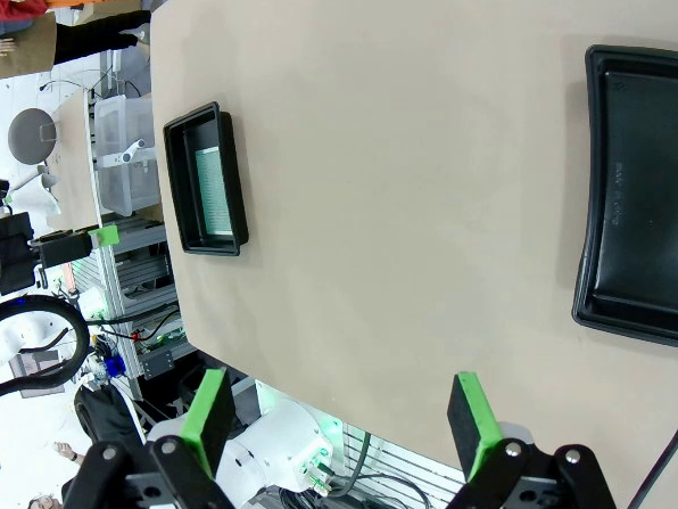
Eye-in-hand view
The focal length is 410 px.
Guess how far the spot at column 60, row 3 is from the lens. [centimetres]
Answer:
It's about 123.0 centimetres away.
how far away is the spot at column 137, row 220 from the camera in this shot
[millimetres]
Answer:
It's 1819 millimetres away.
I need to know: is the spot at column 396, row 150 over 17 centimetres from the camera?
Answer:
yes
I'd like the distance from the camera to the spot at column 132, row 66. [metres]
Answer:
It's roughly 2.375 metres from the lens.
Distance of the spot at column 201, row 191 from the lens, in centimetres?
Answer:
Looks like 55.0 centimetres.
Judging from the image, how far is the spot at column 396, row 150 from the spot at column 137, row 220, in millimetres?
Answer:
Around 1802 millimetres, point to point.
